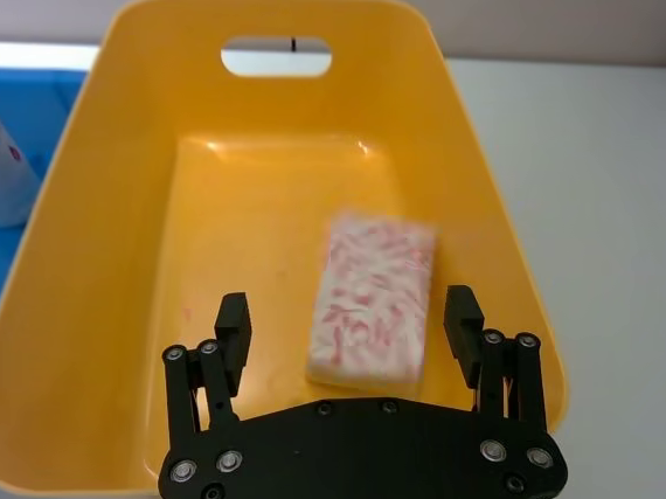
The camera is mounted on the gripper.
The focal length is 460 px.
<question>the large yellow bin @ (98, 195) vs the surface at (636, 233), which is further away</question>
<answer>the surface at (636, 233)</answer>
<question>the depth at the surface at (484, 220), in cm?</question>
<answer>19.6 cm</answer>
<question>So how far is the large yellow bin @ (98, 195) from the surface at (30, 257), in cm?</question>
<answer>6.1 cm</answer>
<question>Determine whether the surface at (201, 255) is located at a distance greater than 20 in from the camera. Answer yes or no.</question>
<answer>no</answer>
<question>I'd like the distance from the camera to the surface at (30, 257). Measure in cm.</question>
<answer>17.6 cm</answer>
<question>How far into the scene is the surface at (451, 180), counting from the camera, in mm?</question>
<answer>229 mm</answer>
